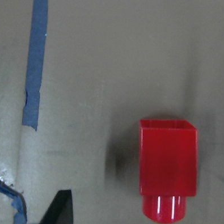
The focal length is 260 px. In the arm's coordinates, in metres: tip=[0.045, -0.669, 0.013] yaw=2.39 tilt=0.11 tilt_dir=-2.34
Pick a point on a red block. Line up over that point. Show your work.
Red block: pixel (168, 170)
Spot straight below the gripper: (150, 194)
Offset right in the picture ≈ 0.008 m
Offset up in the picture ≈ 0.020 m
Picture right, in the arm's axes = (cos(yaw), sin(yaw)) = (cos(2.39), sin(2.39)) = (-0.731, 0.683)
Picture up, in the arm's axes = (-sin(yaw), cos(yaw)) = (-0.683, -0.731)
Move = offset right × picture right + offset up × picture up = 0.008 × (-0.731, 0.683) + 0.020 × (-0.683, -0.731) = (-0.020, -0.009) m
Target = tip + move = (0.045, -0.669) + (-0.020, -0.009) = (0.025, -0.678) m
Length of the move = √((-0.020)² + (-0.009)²) = 0.022 m
Already lined up (within 0.02 m)? 0.022 ≥ 0.02, so no
